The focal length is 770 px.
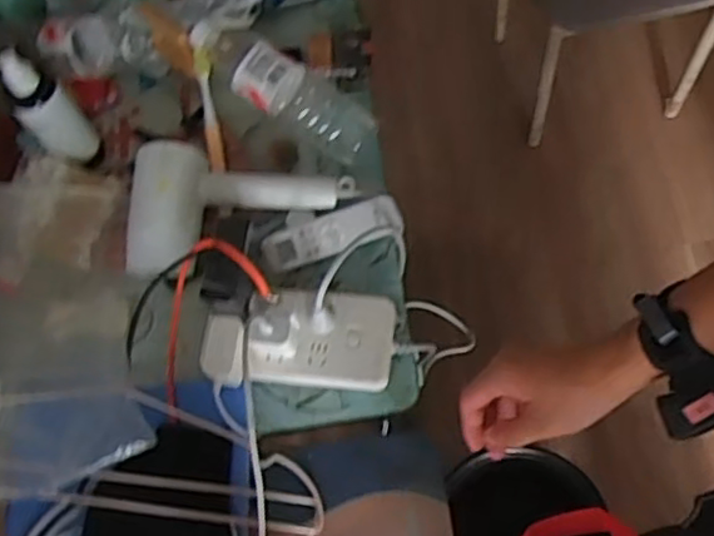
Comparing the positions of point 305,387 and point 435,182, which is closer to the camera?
point 305,387

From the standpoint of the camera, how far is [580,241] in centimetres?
164.8

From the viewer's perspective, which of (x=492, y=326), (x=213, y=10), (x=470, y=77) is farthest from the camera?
(x=470, y=77)

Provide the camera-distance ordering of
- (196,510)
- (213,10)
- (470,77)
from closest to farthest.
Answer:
(196,510) < (213,10) < (470,77)

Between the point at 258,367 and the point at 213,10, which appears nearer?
the point at 258,367

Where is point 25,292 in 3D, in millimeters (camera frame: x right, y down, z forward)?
(-343, 25, 810)

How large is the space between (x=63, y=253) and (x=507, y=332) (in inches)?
34.19

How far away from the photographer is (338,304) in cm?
76.6

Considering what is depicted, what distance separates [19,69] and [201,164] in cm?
19.5

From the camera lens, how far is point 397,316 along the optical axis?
0.773 m

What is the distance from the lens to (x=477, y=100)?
1795mm

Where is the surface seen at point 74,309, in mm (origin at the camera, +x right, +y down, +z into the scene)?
(-288, 43, 795)

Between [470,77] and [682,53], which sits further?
[470,77]

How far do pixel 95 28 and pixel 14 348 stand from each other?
15.28 inches

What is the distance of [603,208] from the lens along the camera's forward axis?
1661mm

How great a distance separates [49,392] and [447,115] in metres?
1.306

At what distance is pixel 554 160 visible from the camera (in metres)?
1.708

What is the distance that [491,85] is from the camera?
179.2 cm

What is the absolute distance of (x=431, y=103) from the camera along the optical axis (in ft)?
6.022

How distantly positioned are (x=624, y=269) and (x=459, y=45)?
2.242ft

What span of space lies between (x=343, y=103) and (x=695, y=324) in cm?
48.5

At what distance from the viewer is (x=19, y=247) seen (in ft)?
2.685

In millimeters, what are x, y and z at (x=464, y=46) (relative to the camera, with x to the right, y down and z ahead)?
(258, -532, 1849)
